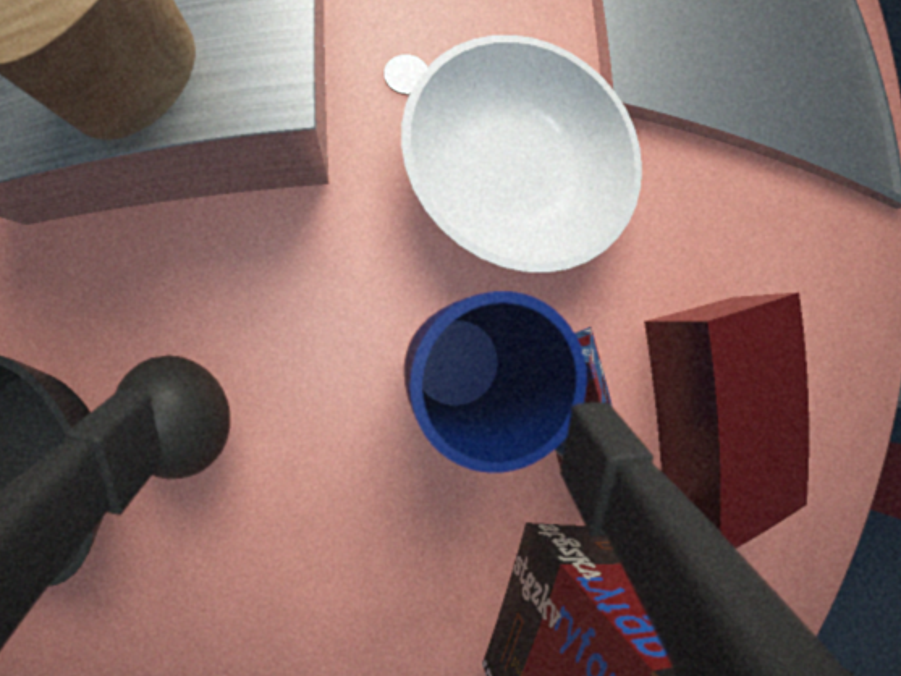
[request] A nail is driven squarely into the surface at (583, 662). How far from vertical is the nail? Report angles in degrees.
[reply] 90 degrees
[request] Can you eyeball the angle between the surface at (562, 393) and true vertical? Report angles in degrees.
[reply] 1 degree
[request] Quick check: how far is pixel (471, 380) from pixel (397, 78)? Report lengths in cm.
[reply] 12.3 centimeters
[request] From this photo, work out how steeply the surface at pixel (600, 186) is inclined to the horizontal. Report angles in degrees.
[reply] 50 degrees
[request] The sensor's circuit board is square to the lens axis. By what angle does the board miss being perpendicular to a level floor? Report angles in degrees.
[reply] 79 degrees
